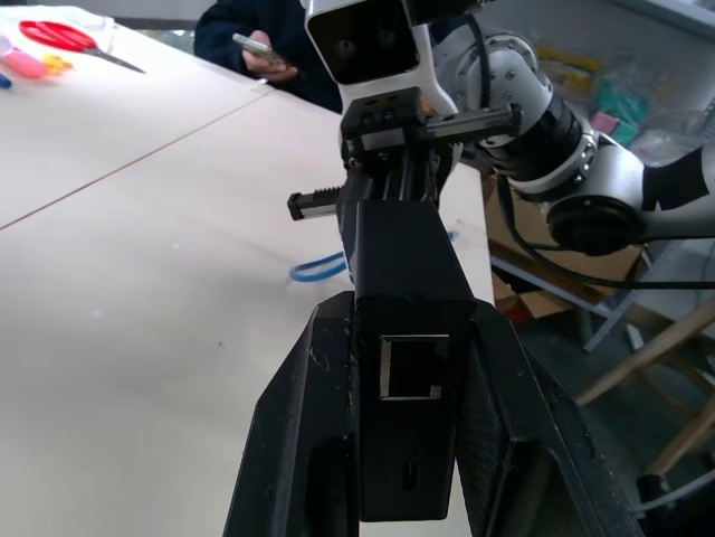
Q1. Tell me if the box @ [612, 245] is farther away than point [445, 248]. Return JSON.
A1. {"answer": true}

